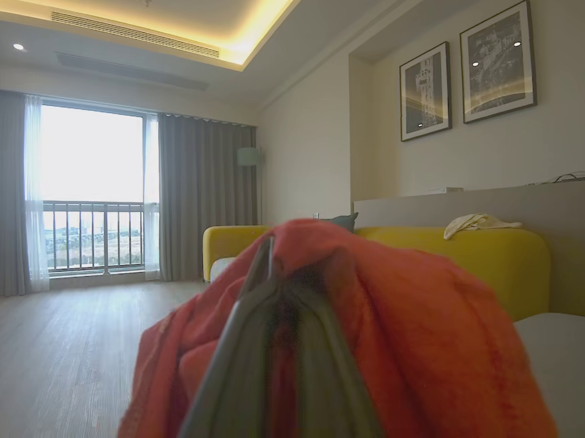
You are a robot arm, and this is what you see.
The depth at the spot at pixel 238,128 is 13 feet.
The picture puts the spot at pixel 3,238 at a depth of 9 feet.
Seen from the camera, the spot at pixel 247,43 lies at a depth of 10 feet.
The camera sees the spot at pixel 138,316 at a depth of 7 feet.
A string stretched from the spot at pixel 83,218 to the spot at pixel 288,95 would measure 9 feet.
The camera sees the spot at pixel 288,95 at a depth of 11 feet.
